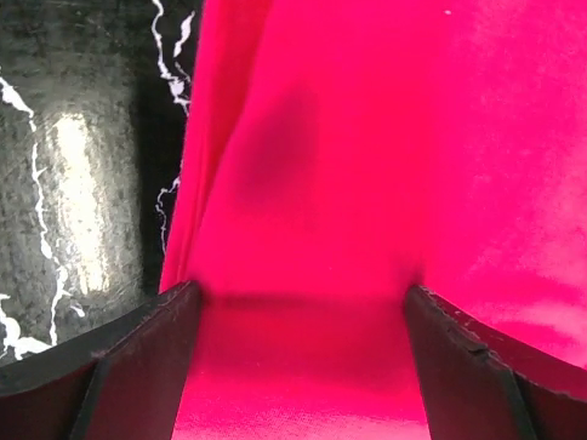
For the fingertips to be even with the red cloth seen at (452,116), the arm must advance 3.0 cm.
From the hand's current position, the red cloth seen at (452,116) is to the right.
